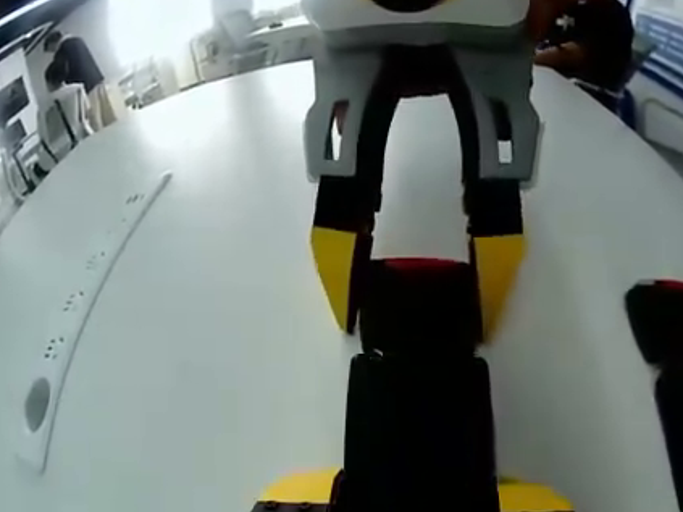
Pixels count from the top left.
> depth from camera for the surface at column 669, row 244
Around 17.3 cm.
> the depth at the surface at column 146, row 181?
Around 33.8 cm.
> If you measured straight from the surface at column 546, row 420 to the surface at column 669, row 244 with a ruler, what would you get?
Around 19.4 cm.
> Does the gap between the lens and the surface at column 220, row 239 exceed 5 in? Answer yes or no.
Yes.
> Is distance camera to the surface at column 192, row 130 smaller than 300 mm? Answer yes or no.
No.
